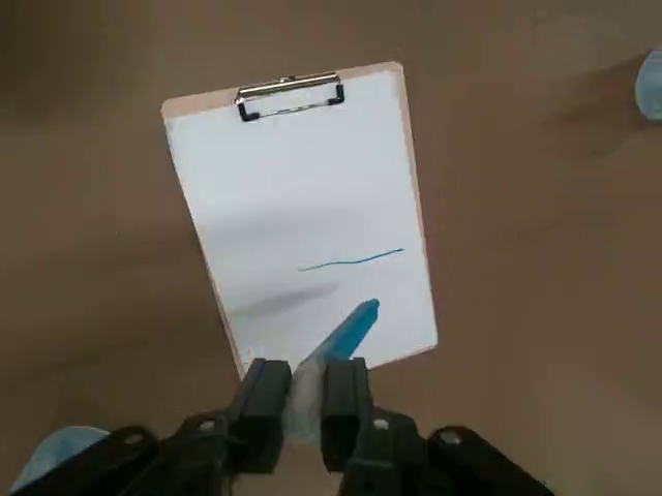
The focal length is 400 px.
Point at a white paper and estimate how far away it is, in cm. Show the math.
Position in the image: (290, 207)
Opposite edges: (200, 241), (420, 209)
Size in pixels = sqrt((420 - 200)^2 + (241 - 209)^2) = 222 px
Physical size: about 22.1 cm
Depth = focal length * physical size / size in pixels = 400 * 22.1 / 222 = 39.8 cm
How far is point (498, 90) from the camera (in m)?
0.408
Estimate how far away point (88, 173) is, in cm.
33.4
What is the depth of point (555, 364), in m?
0.520
